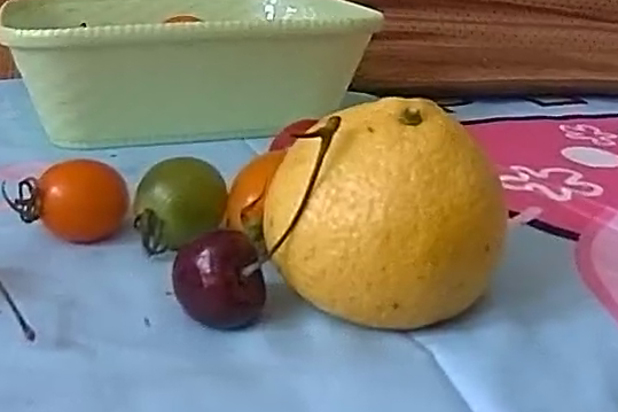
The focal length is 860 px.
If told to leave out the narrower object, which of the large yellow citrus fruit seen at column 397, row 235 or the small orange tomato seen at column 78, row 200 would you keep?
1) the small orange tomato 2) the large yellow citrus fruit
2
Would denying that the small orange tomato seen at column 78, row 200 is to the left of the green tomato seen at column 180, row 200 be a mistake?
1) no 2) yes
2
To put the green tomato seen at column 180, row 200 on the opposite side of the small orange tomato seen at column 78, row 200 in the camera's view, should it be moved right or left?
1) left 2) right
1
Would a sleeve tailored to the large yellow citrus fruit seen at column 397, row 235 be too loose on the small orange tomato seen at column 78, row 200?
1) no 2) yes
2
